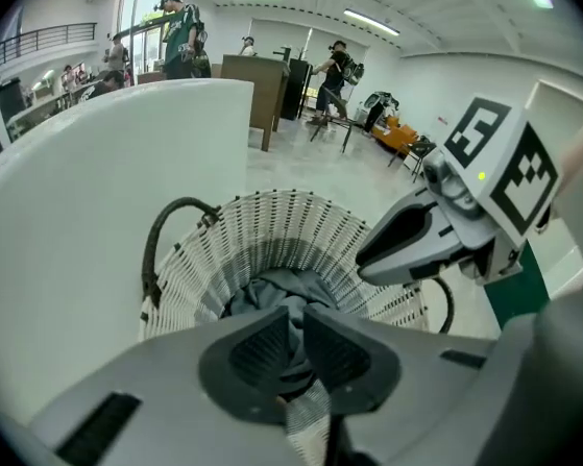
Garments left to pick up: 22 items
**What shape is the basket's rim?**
Round

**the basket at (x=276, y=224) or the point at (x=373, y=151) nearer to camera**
Closer: the basket at (x=276, y=224)

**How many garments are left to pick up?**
There are 22 items left to pick up.

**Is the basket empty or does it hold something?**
It holds something

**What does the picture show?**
A gripper is held over a woven basket with dark fabric inside, with a second gripper bearing black-and-white markers on the right and people in a bright white room behind.

